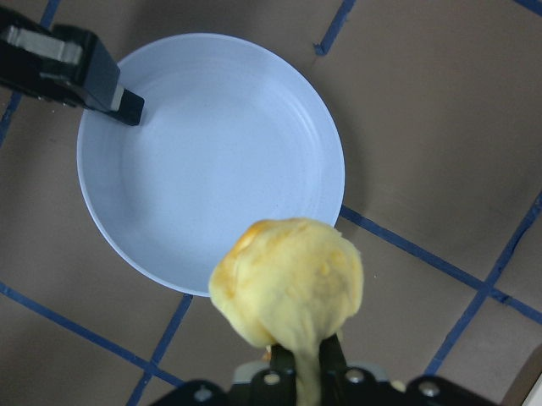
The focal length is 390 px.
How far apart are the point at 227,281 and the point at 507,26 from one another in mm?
348

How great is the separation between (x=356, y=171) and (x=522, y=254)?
175 millimetres

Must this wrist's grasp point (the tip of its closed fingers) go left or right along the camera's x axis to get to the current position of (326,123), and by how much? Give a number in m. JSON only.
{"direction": "right", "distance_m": 0.037}

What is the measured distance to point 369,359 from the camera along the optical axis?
0.39 meters

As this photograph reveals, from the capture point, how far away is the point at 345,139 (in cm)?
36.8

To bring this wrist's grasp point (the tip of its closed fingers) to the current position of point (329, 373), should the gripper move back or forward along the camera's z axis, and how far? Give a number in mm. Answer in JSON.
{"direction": "back", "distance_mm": 40}

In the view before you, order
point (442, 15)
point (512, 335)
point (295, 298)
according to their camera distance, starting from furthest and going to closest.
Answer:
point (512, 335)
point (442, 15)
point (295, 298)

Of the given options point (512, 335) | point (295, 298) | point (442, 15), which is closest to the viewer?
point (295, 298)

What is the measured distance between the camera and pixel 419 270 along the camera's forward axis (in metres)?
0.38

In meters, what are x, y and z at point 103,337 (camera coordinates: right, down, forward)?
(-0.175, 0.139, 0.407)

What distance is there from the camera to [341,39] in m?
0.36

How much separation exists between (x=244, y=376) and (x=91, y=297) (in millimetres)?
334

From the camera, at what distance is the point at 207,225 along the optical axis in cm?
37.8

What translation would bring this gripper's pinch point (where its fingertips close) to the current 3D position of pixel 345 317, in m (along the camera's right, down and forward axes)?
(0.016, -0.013, -0.007)

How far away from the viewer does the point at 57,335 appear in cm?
41.0

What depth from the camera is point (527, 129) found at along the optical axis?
35.6cm

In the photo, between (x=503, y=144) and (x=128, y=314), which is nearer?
(x=503, y=144)

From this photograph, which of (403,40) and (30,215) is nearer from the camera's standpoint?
(403,40)

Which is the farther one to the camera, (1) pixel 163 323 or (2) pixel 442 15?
(1) pixel 163 323

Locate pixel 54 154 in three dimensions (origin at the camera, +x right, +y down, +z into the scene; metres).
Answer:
(-0.215, -0.048, 0.388)

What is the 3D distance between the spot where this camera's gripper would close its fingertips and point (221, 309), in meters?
0.04

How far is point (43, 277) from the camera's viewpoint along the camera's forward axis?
15.88 inches

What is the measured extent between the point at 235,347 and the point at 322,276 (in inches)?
10.97

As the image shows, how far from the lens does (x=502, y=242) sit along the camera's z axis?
0.37 m

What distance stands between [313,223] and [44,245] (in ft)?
1.12

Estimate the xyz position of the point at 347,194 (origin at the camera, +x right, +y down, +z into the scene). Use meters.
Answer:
(0.071, -0.008, 0.374)

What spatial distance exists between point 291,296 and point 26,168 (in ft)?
1.17
